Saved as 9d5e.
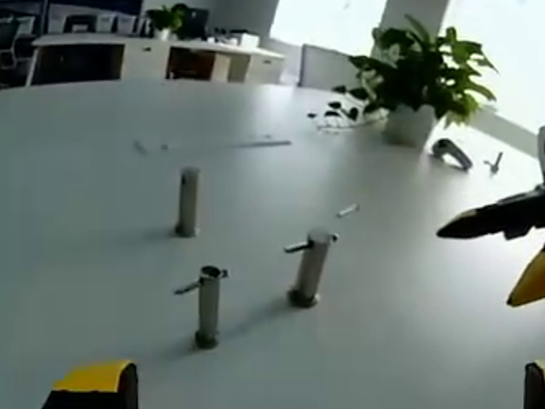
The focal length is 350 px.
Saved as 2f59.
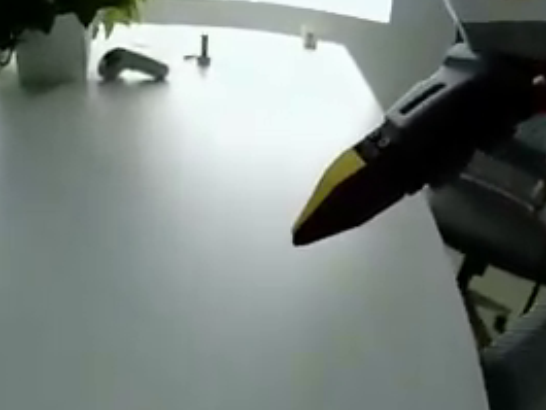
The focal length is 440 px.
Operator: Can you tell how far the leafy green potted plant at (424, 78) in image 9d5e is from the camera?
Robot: 80.1 cm, roughly.
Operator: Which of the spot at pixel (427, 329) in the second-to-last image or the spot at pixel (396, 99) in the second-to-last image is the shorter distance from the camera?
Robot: That would be the spot at pixel (427, 329) in the second-to-last image.
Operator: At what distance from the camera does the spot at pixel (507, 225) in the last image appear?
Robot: Looks like 118.0 cm.
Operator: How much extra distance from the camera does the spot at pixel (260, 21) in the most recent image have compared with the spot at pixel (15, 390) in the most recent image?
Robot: It's 202.0 cm farther away.
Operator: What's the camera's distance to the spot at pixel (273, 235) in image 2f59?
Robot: Approximately 31.5 cm.
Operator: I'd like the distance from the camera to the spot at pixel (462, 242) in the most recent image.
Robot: Its depth is about 111.3 cm.
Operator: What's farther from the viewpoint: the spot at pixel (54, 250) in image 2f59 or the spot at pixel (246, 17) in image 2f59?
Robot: My answer is the spot at pixel (246, 17) in image 2f59.
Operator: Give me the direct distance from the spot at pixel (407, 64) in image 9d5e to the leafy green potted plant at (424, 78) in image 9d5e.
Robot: Somewhere around 5.8 cm.
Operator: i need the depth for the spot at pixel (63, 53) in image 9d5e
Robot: Its depth is about 358.5 cm.
